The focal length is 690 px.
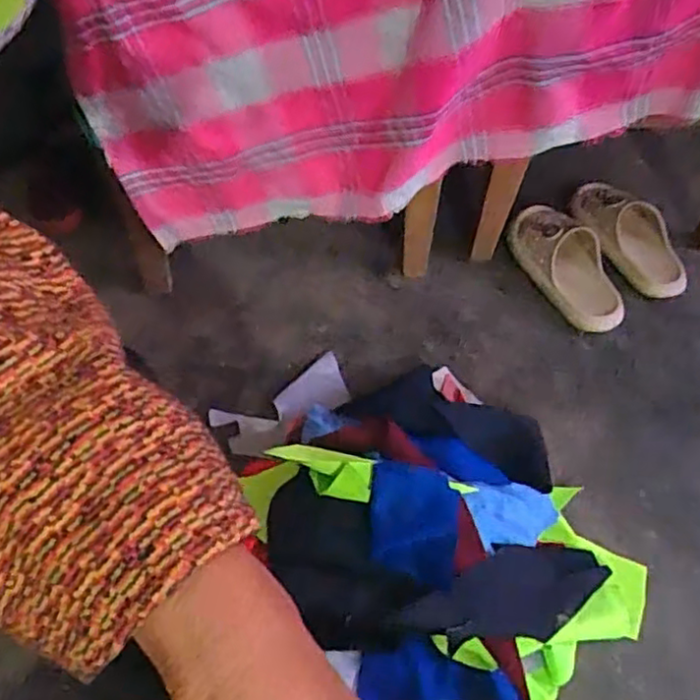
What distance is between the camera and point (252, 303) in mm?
922

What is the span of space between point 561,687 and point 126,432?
57.7cm

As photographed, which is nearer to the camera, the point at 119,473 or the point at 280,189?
the point at 119,473

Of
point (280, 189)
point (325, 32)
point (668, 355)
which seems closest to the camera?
point (325, 32)

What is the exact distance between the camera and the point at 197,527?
200 millimetres

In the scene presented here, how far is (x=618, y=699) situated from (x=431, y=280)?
0.529 meters

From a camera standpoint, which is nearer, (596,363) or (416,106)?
(416,106)

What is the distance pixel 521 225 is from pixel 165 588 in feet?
2.848

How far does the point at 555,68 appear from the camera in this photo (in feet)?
2.070

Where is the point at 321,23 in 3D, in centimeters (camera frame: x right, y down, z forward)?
(-2.7, -31.1, 65.1)

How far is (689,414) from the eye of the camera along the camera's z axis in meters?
0.823

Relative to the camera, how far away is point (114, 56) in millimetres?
652

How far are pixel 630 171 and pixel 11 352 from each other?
119.3 centimetres

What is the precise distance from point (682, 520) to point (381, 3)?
61.8 centimetres

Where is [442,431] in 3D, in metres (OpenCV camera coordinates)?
(0.101, 0.089, 0.748)

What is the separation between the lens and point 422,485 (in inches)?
23.16

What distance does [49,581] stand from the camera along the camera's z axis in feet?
0.647

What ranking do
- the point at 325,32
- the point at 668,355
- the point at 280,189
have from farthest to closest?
1. the point at 668,355
2. the point at 280,189
3. the point at 325,32

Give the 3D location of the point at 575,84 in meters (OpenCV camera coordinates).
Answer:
(0.215, -0.253, 0.652)

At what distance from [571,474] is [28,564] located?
661 millimetres

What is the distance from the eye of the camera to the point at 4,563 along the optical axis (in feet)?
0.668

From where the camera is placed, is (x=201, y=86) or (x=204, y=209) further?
(x=204, y=209)

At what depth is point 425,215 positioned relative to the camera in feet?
2.901
